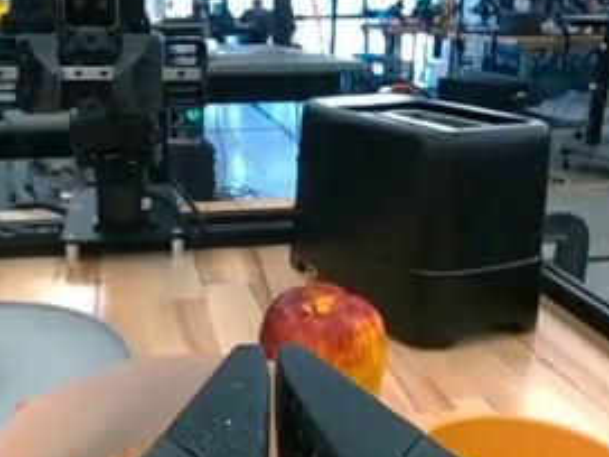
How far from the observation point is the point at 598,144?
16.749 ft

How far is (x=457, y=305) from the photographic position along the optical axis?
56.1 centimetres

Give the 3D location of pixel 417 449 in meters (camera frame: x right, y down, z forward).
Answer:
(0.011, 0.022, 0.074)

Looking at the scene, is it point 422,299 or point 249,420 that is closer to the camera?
point 249,420

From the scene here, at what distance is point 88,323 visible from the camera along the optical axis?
530 millimetres

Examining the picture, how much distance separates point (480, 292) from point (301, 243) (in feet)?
0.62

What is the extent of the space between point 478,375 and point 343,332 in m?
0.16

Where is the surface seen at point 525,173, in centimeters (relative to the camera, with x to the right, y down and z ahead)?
(15.6, -3.9, 55.4)

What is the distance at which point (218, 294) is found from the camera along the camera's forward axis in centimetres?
64.1

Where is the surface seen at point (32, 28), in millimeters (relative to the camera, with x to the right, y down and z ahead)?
(-215, -159, 560)

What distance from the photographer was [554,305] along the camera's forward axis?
0.65 metres

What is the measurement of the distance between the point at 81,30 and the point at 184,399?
320mm

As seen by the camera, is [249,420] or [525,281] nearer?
[249,420]

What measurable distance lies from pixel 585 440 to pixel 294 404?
0.21 meters

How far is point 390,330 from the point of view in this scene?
57.6cm

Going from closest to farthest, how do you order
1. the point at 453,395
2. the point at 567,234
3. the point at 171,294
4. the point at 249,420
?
the point at 249,420, the point at 453,395, the point at 171,294, the point at 567,234

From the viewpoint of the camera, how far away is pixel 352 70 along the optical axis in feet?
4.35

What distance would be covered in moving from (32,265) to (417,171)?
0.39 meters

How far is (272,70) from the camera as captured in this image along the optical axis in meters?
1.27

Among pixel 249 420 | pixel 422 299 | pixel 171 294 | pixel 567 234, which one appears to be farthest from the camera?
pixel 567 234

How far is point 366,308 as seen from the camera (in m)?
0.42

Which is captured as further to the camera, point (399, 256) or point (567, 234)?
point (567, 234)

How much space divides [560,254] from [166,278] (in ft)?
1.26
